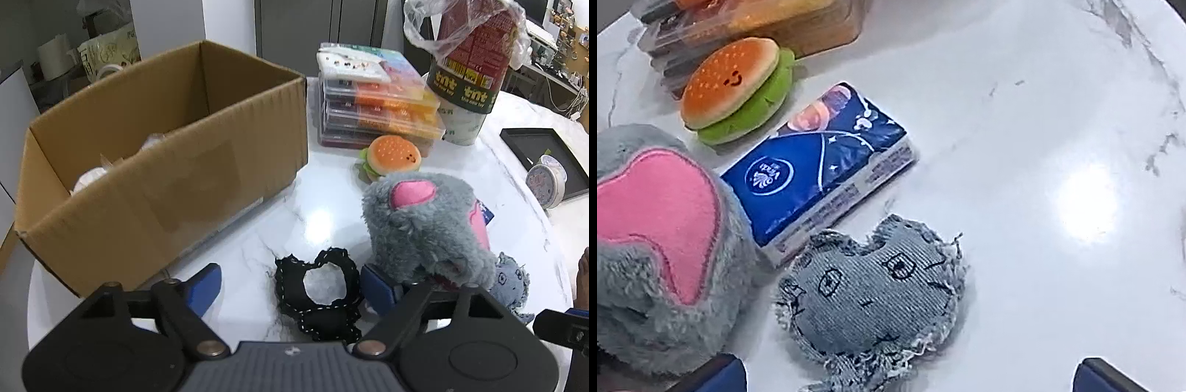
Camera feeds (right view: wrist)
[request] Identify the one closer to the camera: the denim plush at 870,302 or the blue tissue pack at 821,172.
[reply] denim plush
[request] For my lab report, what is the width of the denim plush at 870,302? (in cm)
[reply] 6.4
